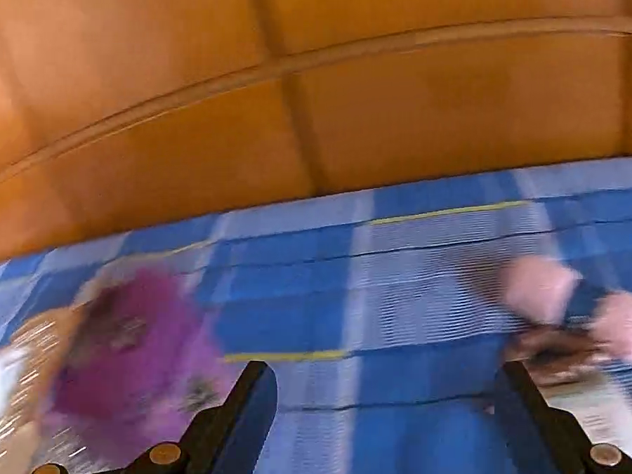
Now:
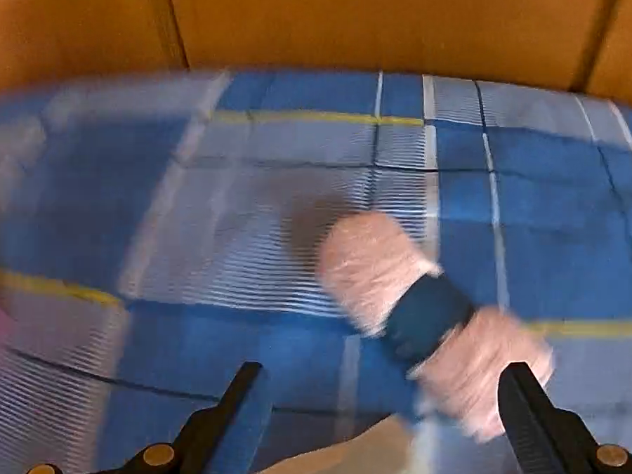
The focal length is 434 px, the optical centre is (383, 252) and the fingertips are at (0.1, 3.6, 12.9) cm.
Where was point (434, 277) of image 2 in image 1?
[581, 280]
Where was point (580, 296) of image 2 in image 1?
out of view
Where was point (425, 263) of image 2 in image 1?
[574, 274]
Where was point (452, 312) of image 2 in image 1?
[599, 298]
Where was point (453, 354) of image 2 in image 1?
[608, 321]
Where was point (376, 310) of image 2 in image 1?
[551, 310]
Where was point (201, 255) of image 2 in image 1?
[405, 312]
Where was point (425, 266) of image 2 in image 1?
[574, 275]
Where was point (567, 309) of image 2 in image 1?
out of view
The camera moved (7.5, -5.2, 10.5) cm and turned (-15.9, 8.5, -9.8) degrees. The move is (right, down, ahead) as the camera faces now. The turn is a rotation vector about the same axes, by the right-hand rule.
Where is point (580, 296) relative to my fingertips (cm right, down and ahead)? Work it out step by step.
Same point in image 1: out of view, so can't triangulate
Estimated depth ≈ 23.5 cm
Right of the camera ≈ 11.6 cm
Down from the camera ≈ 2.6 cm
From the fingertips = (right, down, depth) - fingertips = (11.6, 2.6, 23.5) - (0.1, 3.6, 12.9) = (11.5, -1.0, 10.6) cm
Is that point where the fingertips would close? no
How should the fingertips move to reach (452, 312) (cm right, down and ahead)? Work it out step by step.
Same point in image 1: (599, 298)
Lens distortion: too large to triangulate
Estimated depth ≈ 19.0 cm
Right of the camera = (x - centre x) * depth / focal length = (452 - 383) * 19.0 / 434 = 3.0 cm
Down from the camera = (y - centre y) * depth / focal length = (312 - 252) * 19.0 / 434 = 2.6 cm
From the fingertips = (right, down, depth) - fingertips = (3.0, 2.6, 19.0) - (0.1, 3.6, 12.9) = (2.9, -1.0, 6.1) cm
Is that point where the fingertips would close? no
